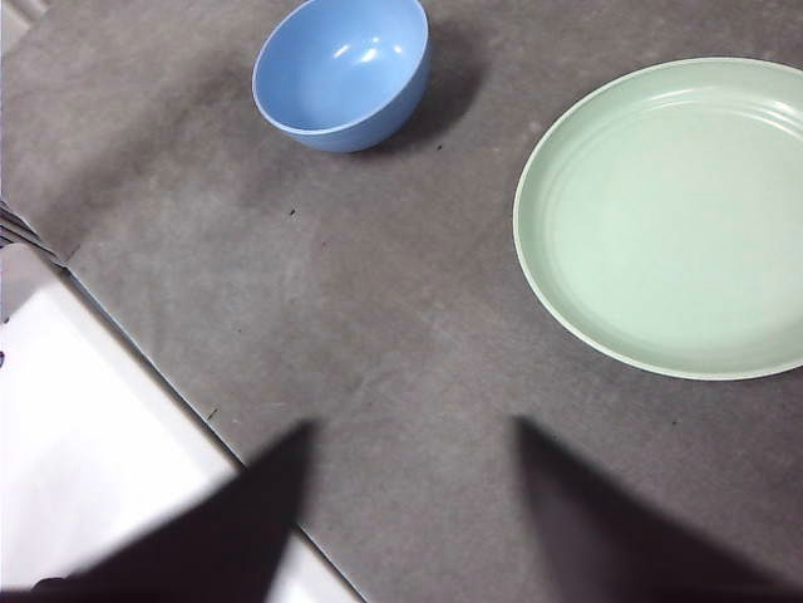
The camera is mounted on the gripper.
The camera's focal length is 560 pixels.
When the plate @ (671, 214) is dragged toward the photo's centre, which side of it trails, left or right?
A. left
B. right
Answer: B.
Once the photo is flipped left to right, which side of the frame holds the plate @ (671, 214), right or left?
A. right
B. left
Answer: B.
